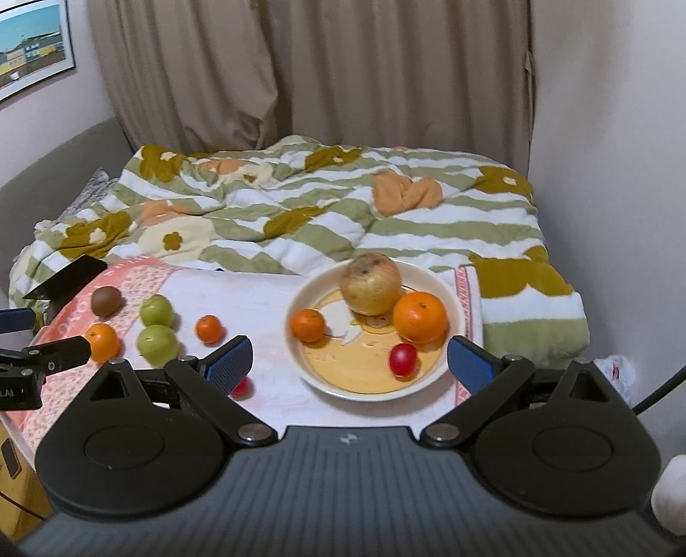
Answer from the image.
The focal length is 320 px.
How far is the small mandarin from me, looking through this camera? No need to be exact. 36 cm
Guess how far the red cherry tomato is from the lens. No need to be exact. 30 cm
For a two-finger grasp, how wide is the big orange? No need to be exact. 6 cm
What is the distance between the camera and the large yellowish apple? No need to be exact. 34 cm
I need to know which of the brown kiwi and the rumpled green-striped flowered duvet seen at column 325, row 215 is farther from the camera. The rumpled green-striped flowered duvet
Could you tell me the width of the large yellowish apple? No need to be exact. 7 cm
